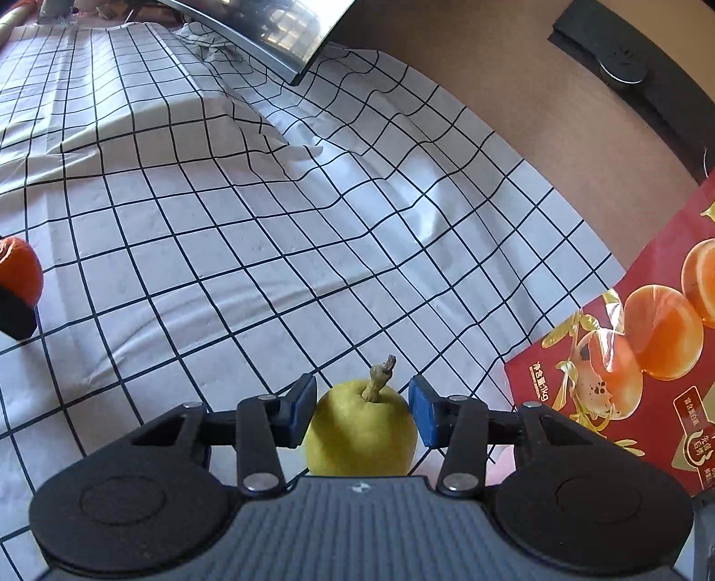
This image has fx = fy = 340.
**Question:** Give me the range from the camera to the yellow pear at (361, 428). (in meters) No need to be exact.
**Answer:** 0.12 m

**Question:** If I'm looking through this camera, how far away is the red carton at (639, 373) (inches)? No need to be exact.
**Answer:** 8 in

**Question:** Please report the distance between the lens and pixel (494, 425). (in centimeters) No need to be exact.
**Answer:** 8 cm

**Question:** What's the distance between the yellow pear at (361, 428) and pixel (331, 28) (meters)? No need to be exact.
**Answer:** 0.35 m

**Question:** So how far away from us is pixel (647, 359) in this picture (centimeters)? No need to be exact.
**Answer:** 20 cm

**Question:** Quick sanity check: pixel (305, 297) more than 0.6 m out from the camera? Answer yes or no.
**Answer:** no

